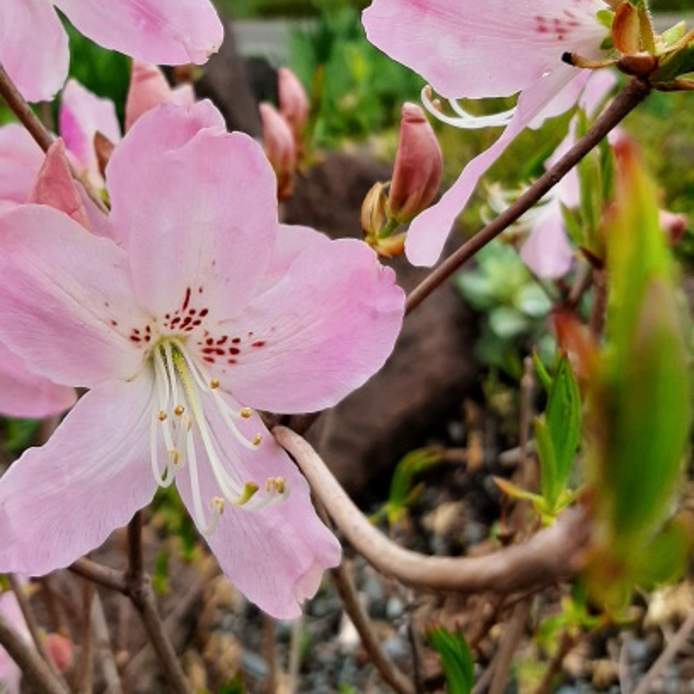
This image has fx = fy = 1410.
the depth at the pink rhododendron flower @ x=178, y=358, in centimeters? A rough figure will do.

20

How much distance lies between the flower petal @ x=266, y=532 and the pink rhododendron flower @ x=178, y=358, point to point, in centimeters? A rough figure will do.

3

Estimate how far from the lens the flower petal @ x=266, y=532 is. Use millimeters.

194

